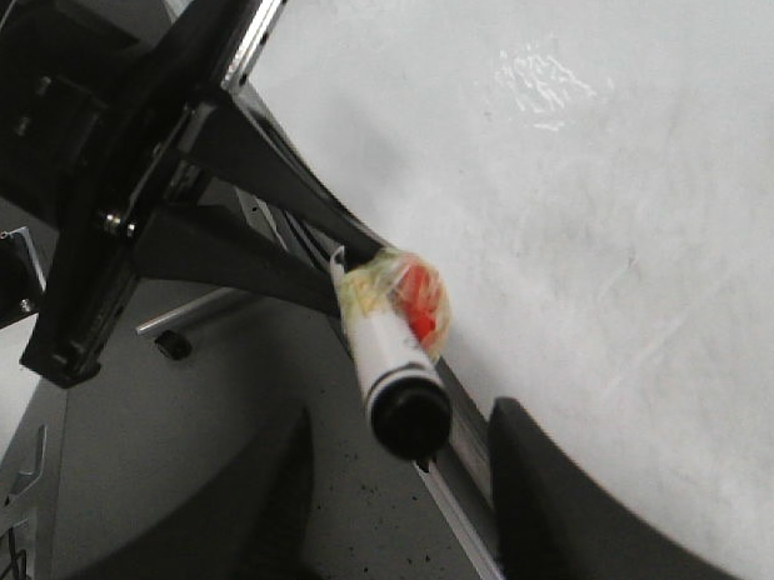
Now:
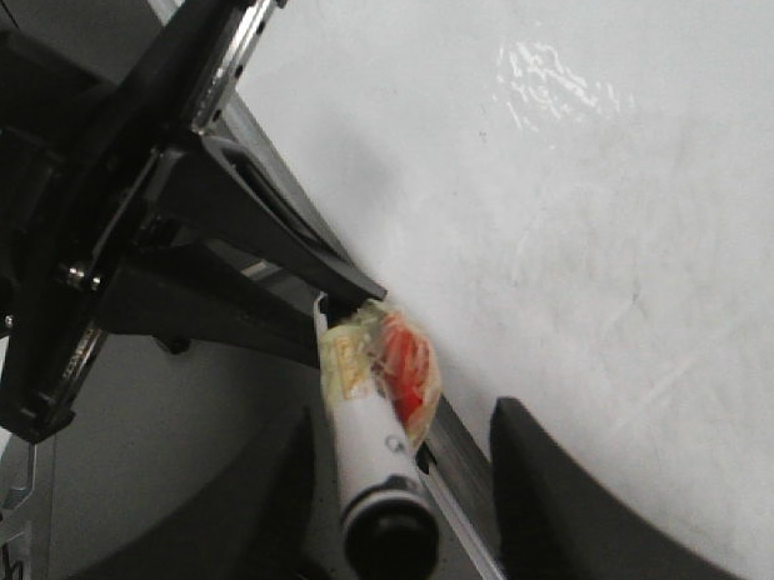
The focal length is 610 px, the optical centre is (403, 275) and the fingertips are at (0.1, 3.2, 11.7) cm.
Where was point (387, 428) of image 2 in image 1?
[404, 335]
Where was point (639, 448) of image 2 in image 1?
[633, 404]
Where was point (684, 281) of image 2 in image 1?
[676, 243]
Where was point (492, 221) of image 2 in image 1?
[496, 197]
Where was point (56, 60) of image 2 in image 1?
[98, 22]
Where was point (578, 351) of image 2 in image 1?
[576, 315]
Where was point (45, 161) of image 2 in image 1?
[91, 108]
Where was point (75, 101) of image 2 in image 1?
[118, 56]
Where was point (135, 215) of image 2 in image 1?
[168, 168]
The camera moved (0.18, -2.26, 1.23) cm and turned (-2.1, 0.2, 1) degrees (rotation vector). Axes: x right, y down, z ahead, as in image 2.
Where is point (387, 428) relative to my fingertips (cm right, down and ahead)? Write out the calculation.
Same point in image 1: (404, 335)
Lens distortion: small
Without the rotation = (404, 335) rotated by (2.1, -0.2, -1) degrees = (403, 312)
Shift in y = 312 - 428 = -116 px
Pixels from centre = 312 - 275 = 37 px
Depth = (focal length * move down - pixels from centre * move ahead) / shift = (610 * (-2.26) - 37 * 1.23) / (-116) = (-1378.6 - 45.51) / (-116) = -1424.11 / (-116) = 12.3 cm
Right of the camera = (x - centre x) * depth / focal length = (387 - 403) * 12.3 / 610 = -0.3 cm
Down from the camera = (y - centre y) * depth / focal length = (428 - 275) * 12.3 / 610 = 3.1 cm
Offset = (right, down, depth) - fingertips = (-0.3, 3.1, 12.3) - (0.1, 3.2, 11.7) = (-0.4, -0.1, 0.6) cm
Between the fingers? maybe
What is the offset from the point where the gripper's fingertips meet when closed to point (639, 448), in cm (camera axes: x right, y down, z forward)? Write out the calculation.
Same point in image 1: (633, 404)
Lens distortion: small
Without the rotation = (633, 404) rotated by (2.1, -0.2, -1) degrees = (631, 377)
Shift in y = 377 - 448 = -71 px
Pixels from centre = 377 - 275 = 102 px
Depth = (focal length * move down - pixels from centre * move ahead) / shift = (610 * (-2.26) - 102 * 1.23) / (-71) = (-1378.6 - 125.46) / (-71) = -1504.06 / (-71) = 21.2 cm
Right of the camera = (x - centre x) * depth / focal length = (639 - 403) * 21.2 / 610 = 8.2 cm
Down from the camera = (y - centre y) * depth / focal length = (448 - 275) * 21.2 / 610 = 6.0 cm
Offset = (right, down, depth) - fingertips = (8.2, 6.0, 21.2) - (0.1, 3.2, 11.7) = (8.1, 2.8, 9.5) cm
Between the fingers? no
